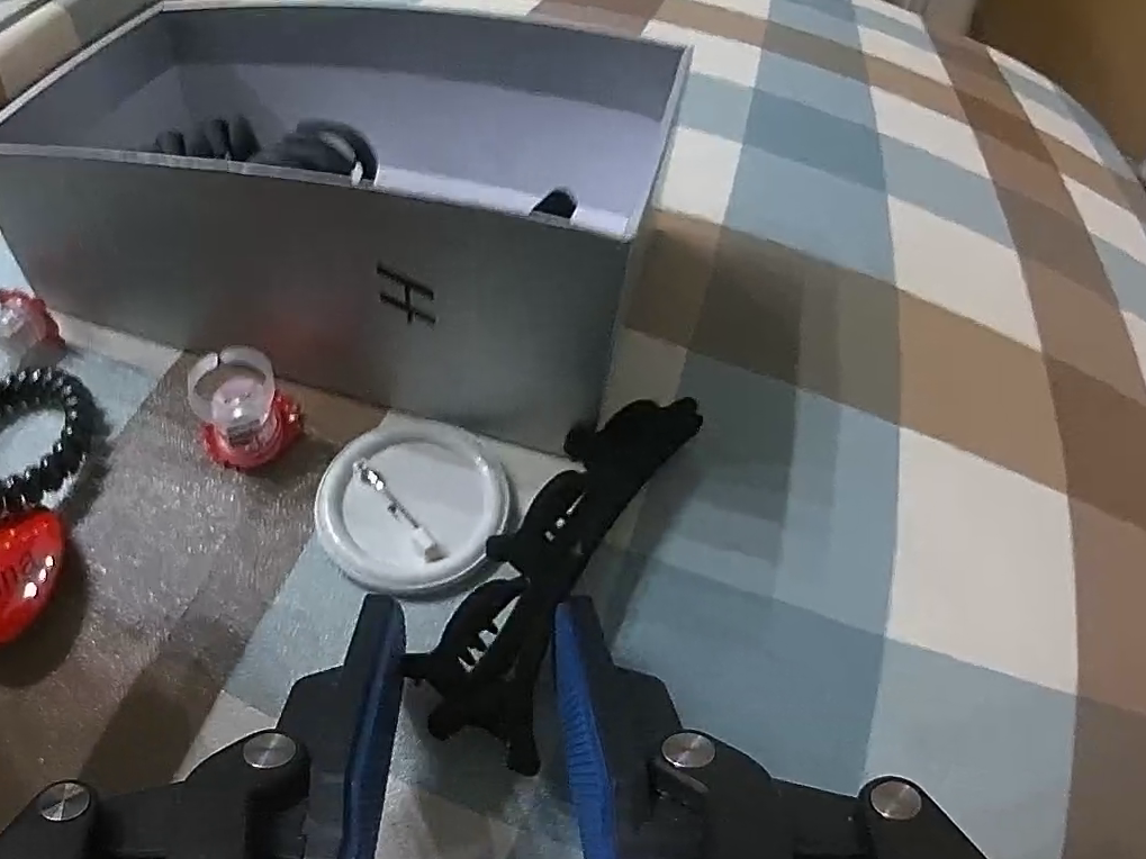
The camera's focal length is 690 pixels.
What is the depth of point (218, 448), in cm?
15.5
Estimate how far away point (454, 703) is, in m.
0.12
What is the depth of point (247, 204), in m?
0.13
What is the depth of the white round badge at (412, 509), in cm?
15.4
